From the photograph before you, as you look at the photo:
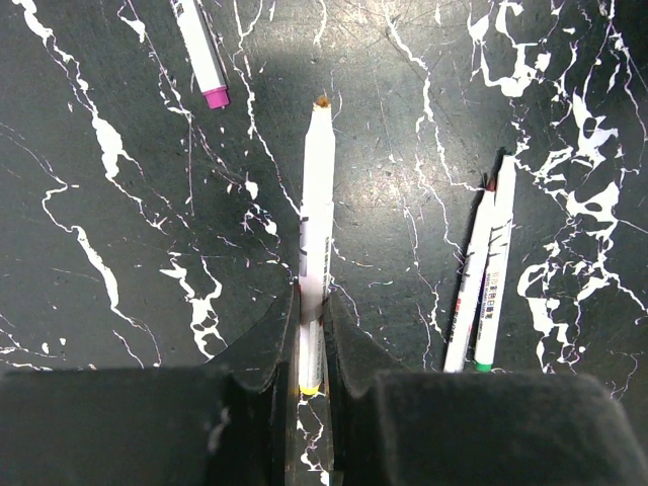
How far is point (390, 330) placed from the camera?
231 millimetres

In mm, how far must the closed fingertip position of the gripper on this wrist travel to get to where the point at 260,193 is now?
69

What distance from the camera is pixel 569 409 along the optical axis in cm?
3.2

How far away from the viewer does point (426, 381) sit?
0.033 metres

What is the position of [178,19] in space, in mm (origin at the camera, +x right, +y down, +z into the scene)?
(-55, -91, 158)

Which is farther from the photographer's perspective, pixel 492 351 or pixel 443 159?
pixel 492 351

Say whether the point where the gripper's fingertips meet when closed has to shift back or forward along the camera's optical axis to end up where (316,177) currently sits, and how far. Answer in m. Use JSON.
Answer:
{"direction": "back", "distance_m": 0.040}

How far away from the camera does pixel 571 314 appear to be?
0.765ft

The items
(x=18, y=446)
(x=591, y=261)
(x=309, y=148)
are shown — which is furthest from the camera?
(x=591, y=261)

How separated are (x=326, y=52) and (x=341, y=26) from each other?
0.46 inches

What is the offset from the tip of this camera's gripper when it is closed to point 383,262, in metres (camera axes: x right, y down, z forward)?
(0.037, -0.010, 0.065)

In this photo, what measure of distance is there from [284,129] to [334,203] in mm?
43

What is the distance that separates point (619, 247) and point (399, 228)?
0.125 meters

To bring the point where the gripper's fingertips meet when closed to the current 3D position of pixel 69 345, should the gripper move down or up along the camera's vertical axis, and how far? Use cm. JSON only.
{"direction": "down", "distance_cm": 3.9}

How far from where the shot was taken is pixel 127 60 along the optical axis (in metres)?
0.170

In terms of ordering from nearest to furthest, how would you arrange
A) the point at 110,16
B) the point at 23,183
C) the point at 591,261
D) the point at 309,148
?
the point at 309,148 → the point at 110,16 → the point at 23,183 → the point at 591,261

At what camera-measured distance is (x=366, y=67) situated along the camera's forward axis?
0.175 m

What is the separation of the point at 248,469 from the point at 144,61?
17.1cm

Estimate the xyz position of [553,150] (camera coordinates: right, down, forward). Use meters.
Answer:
(0.116, -0.047, 0.194)

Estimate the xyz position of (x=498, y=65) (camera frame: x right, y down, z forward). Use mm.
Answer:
(82, -81, 177)

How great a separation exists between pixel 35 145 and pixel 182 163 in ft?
0.221

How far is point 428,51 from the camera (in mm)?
174

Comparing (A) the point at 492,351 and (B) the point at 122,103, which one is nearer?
(B) the point at 122,103

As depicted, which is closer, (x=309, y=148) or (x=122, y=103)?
(x=309, y=148)

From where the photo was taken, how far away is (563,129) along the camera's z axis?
19.0 centimetres

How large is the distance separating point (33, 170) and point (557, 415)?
0.224m

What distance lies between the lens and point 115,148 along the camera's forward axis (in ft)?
0.604
